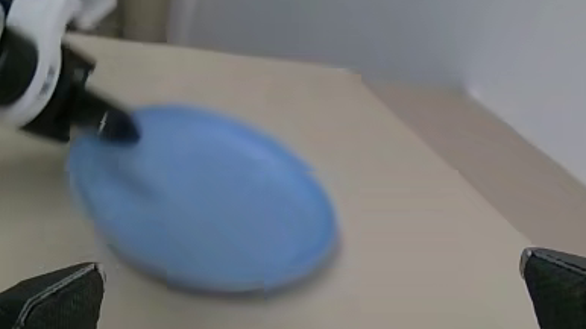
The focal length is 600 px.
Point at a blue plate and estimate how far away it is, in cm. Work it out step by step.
Pixel: (205, 205)
Edges: (76, 139), (322, 261)
Size in the image = √((322 − 76)² + (261 − 139)²) = 275 px
Physical size ≈ 19.9 cm
Depth = focal length × physical size / size in the image = 600 × 19.9 / 275 = 43.4 cm
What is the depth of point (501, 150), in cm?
72.4
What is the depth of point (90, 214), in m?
0.398
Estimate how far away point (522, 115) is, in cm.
76.5
